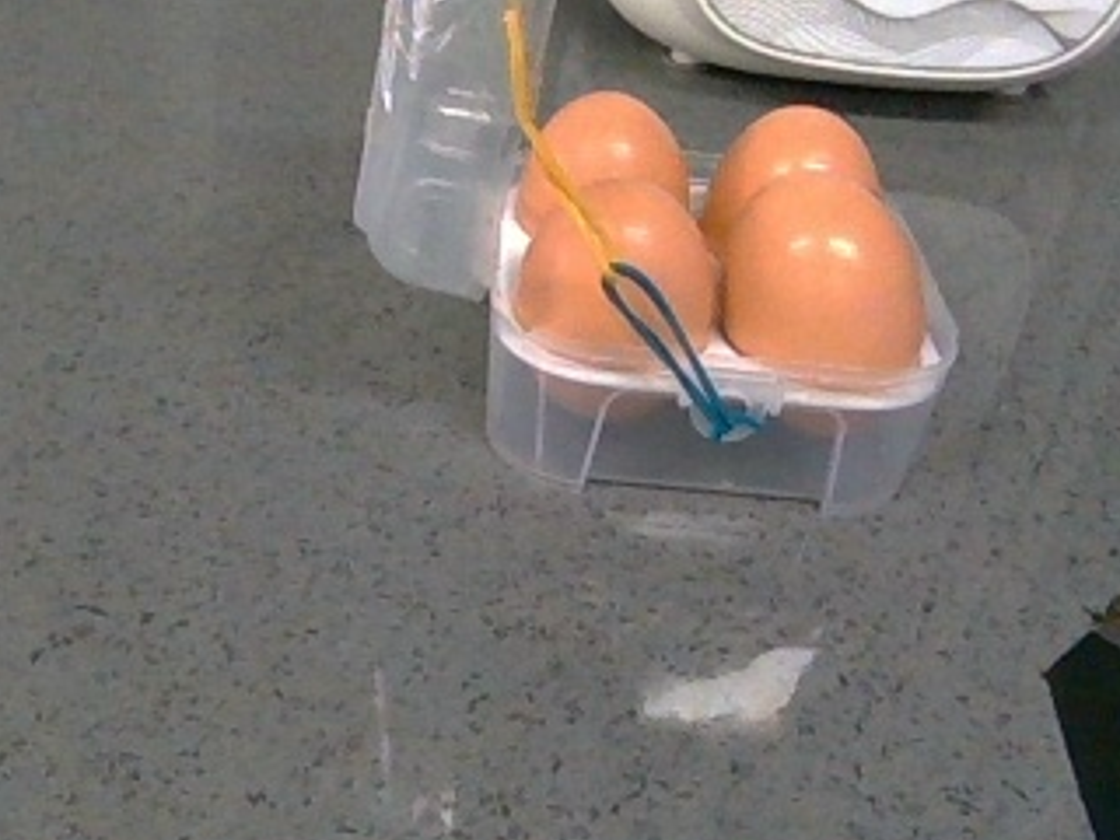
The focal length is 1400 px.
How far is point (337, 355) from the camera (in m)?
0.35
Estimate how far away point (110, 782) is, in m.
0.23
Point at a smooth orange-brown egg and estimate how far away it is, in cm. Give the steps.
Pixel: (824, 264)
Edges: (726, 278), (922, 278)
Size in the image = 922 - 726 = 196 px
True size: about 4.0 cm
Distance = focal length * true size / size in the image = 1400 * 4.0 / 196 = 28.6 cm
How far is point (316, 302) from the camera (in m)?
0.37
